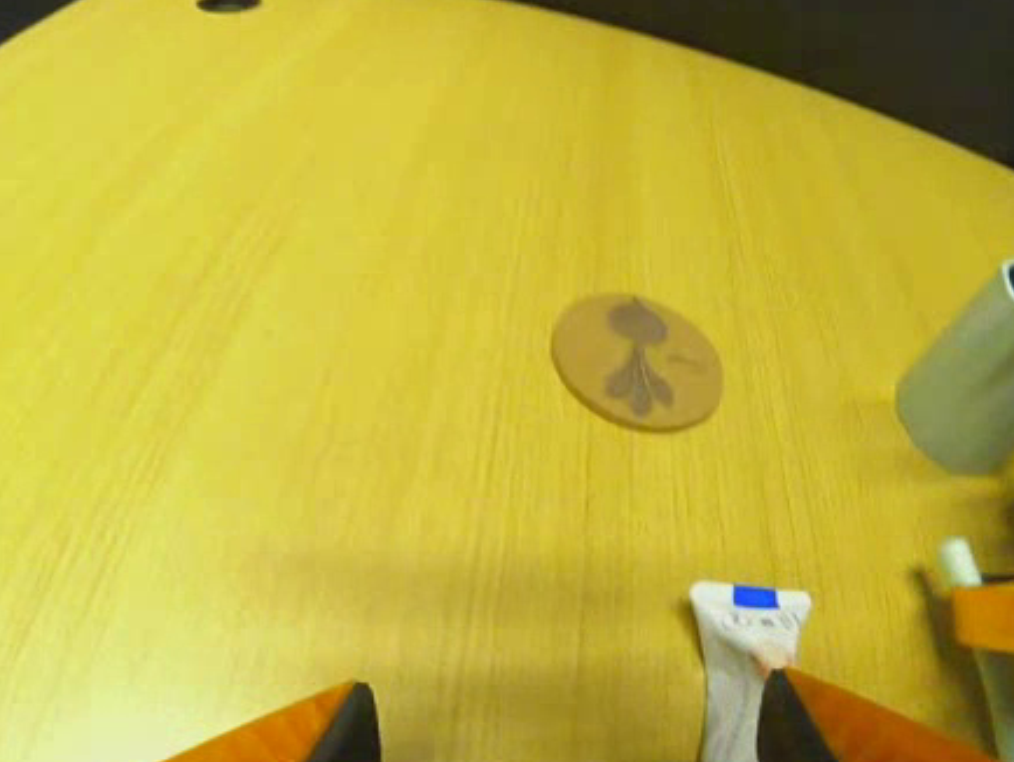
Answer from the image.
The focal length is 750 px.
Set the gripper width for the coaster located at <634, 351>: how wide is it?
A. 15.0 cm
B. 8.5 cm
B

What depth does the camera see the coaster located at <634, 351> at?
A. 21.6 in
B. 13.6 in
B

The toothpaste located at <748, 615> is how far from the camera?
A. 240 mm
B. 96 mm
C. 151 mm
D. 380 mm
A

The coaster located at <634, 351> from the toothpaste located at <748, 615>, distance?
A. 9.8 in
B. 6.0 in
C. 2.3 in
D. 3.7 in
B

